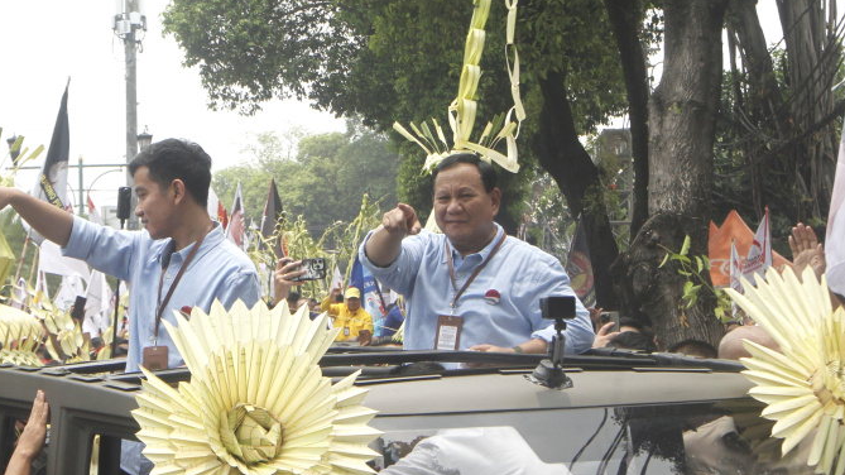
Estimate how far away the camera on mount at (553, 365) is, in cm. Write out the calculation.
Edge pixels: (554, 294), (549, 388)
Real size: about 22.1 cm
Size in the image = sqrt((554 - 549)^2 + (388 - 294)^2) = 94 px
Focal length: about 1110 px
Distance = focal length * real size / size in the image = 1110 * 22.1 / 94 = 261.0 cm
